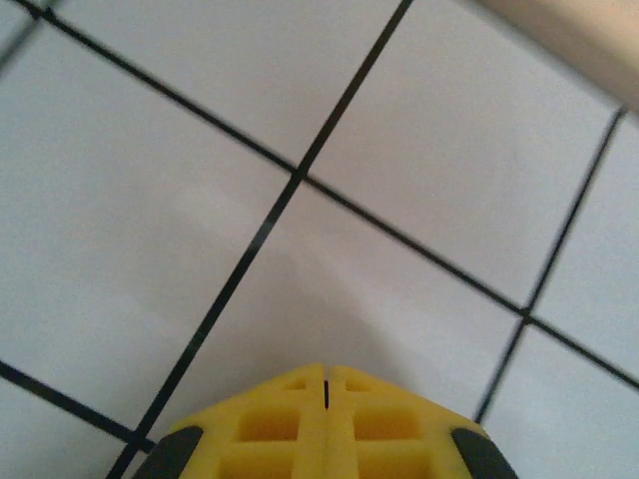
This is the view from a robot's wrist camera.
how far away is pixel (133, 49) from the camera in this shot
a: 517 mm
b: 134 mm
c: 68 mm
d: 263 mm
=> b
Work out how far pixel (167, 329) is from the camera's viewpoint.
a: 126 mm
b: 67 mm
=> a
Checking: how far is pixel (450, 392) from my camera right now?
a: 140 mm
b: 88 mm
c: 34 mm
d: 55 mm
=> a
